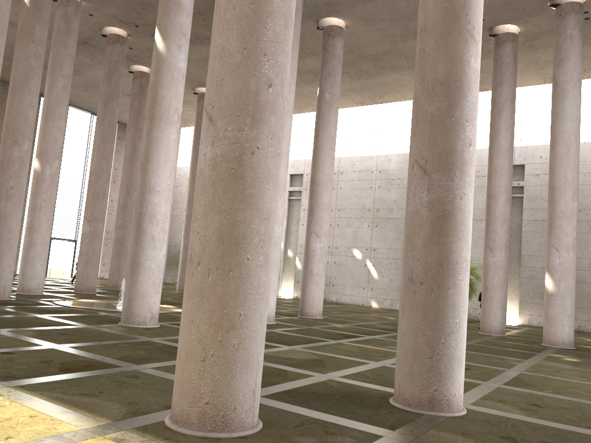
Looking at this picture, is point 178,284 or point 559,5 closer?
point 559,5

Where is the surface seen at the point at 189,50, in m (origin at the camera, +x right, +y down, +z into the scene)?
(-4.53, -7.31, 21.87)

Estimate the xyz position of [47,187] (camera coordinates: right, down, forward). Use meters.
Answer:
(-8.34, -1.14, 17.21)

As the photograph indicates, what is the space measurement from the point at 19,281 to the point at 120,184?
7.82m

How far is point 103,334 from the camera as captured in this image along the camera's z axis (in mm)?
9503

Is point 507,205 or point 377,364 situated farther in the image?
point 507,205

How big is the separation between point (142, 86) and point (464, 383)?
21.0m

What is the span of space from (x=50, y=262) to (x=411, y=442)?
1164 inches

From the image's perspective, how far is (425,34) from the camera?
250 inches

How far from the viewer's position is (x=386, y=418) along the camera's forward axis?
5358 mm

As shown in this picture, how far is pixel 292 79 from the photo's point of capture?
48.6 feet

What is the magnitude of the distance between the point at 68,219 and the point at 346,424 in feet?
99.0

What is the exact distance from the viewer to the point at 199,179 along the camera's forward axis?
4.72 metres

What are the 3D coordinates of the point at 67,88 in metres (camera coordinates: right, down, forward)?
(-7.91, -4.62, 17.78)

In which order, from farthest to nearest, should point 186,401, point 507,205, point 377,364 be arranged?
point 507,205, point 377,364, point 186,401

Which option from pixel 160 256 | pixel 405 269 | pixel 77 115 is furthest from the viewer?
pixel 77 115

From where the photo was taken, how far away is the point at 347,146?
28969mm

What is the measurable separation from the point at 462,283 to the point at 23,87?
13940 millimetres

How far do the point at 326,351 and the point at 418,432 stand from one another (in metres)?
4.88

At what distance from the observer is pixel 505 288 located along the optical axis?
16771mm

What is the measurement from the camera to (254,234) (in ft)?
15.0

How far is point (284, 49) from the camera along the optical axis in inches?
192

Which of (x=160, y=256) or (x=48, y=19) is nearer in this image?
(x=160, y=256)
